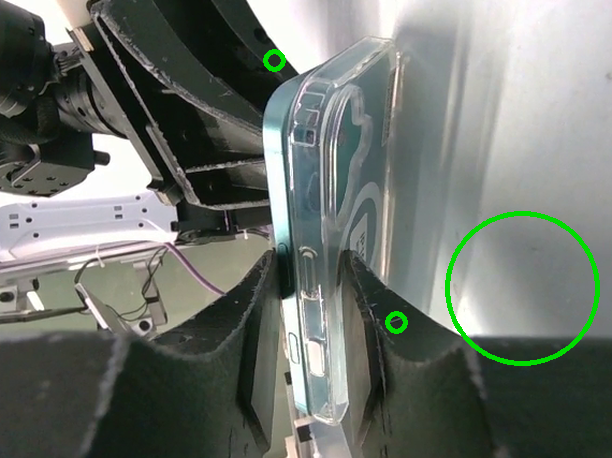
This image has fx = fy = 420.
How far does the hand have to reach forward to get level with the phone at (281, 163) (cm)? 0.9cm
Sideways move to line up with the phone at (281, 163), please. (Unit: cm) 0.9cm to the left
